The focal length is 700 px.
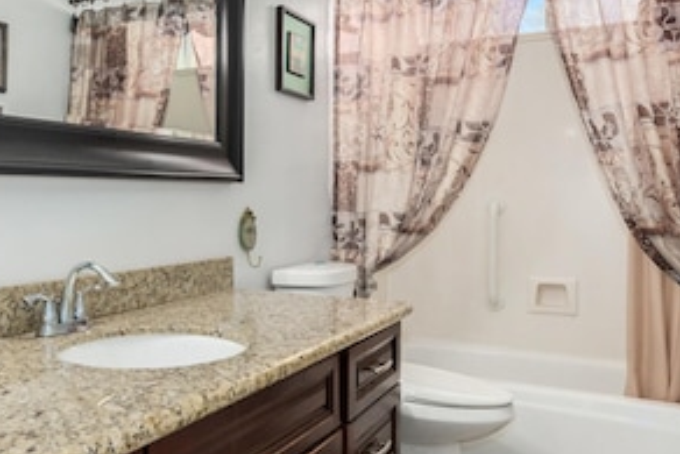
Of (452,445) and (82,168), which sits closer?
(82,168)

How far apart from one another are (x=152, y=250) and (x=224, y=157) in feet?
1.32

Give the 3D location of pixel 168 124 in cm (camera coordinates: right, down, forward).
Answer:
(-45, -27, 177)

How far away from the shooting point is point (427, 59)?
2.77m

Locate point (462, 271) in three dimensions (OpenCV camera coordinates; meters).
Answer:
(0.59, 0.22, 3.81)

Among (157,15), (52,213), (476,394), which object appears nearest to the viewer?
(52,213)

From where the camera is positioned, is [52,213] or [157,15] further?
[157,15]

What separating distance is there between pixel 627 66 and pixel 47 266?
2.07m

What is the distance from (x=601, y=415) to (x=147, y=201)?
186 cm

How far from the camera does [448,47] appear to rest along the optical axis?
2741mm

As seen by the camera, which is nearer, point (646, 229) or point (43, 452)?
point (43, 452)

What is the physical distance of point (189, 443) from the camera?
1.00 m

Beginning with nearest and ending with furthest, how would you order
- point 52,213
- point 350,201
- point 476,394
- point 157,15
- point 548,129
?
point 52,213 < point 157,15 < point 476,394 < point 350,201 < point 548,129

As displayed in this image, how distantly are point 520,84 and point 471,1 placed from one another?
105 cm

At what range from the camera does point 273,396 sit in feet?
4.12

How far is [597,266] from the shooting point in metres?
3.63

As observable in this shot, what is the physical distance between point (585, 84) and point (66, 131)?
1.91 metres

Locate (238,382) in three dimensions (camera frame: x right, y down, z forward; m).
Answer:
(-0.16, 0.24, 1.07)

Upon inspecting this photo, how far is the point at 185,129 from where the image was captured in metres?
1.84

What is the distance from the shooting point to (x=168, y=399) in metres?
0.95

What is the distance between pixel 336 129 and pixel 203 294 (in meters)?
1.19

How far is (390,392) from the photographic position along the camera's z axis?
1.91 meters

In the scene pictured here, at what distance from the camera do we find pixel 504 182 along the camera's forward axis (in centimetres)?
374
